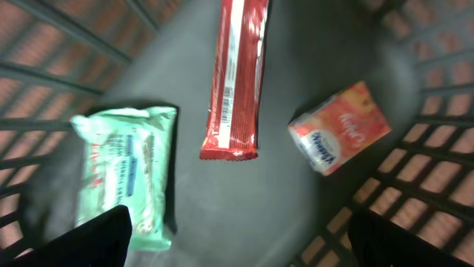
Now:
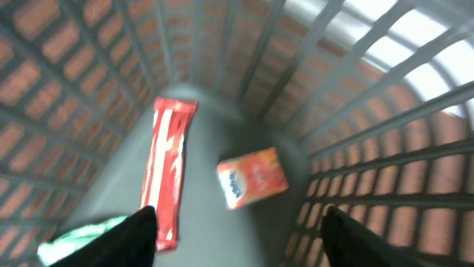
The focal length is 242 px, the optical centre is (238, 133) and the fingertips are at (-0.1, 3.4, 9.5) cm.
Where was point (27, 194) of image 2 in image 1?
[54, 43]
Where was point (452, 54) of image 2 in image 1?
out of view
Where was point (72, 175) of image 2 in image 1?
[114, 35]
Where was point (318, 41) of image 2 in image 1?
out of view
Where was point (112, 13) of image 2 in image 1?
out of view
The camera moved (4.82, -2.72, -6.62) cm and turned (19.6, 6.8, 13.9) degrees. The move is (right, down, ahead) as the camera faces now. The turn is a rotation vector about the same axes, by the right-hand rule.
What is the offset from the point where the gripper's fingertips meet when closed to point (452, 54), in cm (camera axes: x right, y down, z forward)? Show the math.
In image 1: out of view, so can't triangulate
Depth by eye ≈ 14.6 cm
Right of the camera ≈ 13.1 cm
Down from the camera ≈ -4.9 cm
From the fingertips = (right, down, depth) - fingertips = (13.1, -4.9, 14.6) - (-0.1, 3.4, 9.5) = (13.2, -8.3, 5.1) cm
If I closed now, would that point be between the fingertips? no
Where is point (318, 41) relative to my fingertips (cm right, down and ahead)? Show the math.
In image 1: out of view, so can't triangulate
Depth by eye ≈ 19.1 cm
Right of the camera ≈ 6.4 cm
Down from the camera ≈ -7.4 cm
From the fingertips = (right, down, depth) - fingertips = (6.4, -7.4, 19.1) - (-0.1, 3.4, 9.5) = (6.5, -10.8, 9.6) cm
If I closed now, would that point be between the fingertips? no
